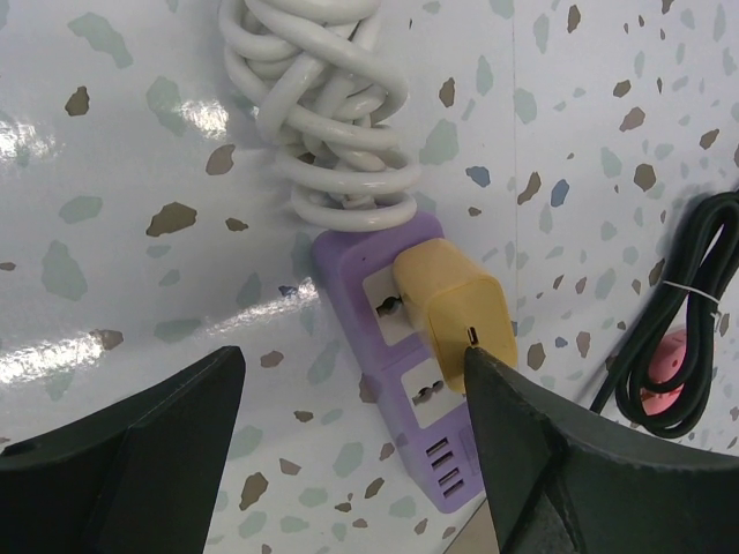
the point at (215, 284) camera distance (centimetres)	18.4
the point at (693, 528) camera distance (centimetres)	4.9
the point at (319, 334) camera distance (centimetres)	21.0
the point at (289, 85) camera distance (centimetres)	13.7
the point at (281, 327) camera distance (centimetres)	20.1
the point at (609, 88) camera distance (centimetres)	24.6
range the point at (609, 88) to the point at (281, 327) (centimetres)	21.8
